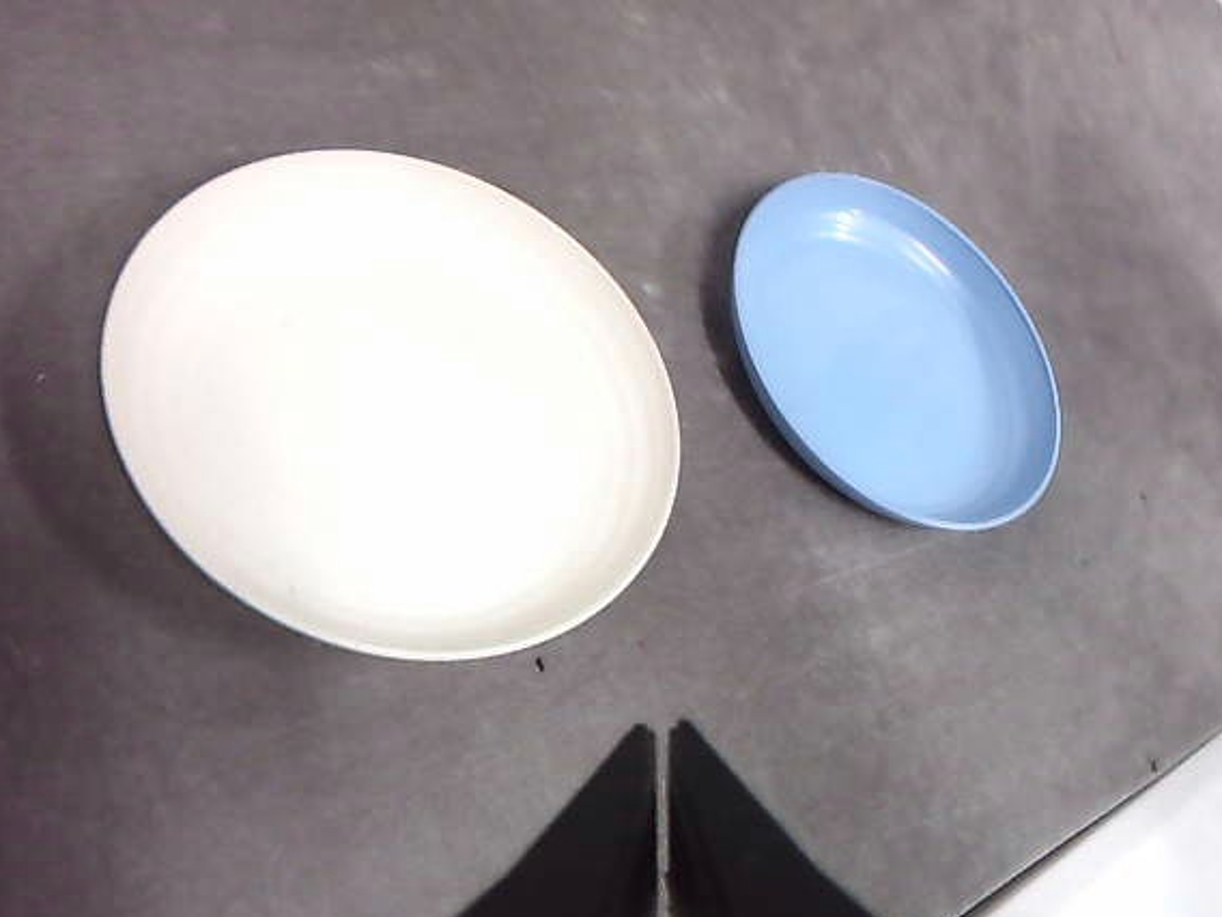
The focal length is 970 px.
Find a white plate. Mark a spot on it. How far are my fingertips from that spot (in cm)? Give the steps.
Where the fingertips would meet: pixel (671, 752), depth ≈ 12.3 cm
White plate: pixel (392, 407), depth ≈ 36.2 cm
Ahead = object depth - fingertip depth = 36.2 - 12.3 = 23.9 cm
Right of the fingertips ≈ -10.1 cm
Down from the fingertips ≈ -7.0 cm
Total distance = √(ahead² + right² + down²) = √(23.9² + (-10.1)² + (-7.0)²) = 26.9 cm
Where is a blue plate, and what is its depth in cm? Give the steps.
Position in the image: (893, 354)
Edge pixels: (751, 213), (1037, 499)
Size in pixels = √((1037 - 751)² + (499 - 213)²) = 404 px
True size ≈ 19.9 cm
Distance from the camera = focal length · true size / size in pixels = 970 · 19.9 / 404 = 47.8 cm
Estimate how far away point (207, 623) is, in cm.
30.8
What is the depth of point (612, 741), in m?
0.358
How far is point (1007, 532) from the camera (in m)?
0.506
